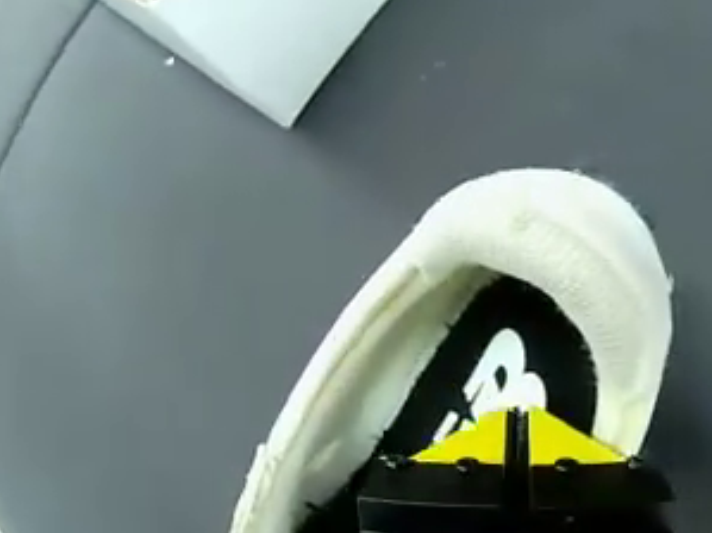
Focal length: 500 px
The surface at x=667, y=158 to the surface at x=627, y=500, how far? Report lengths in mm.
I get 144 mm.
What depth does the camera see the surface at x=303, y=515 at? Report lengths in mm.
That's 121 mm.
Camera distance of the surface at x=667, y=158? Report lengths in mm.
161 mm.
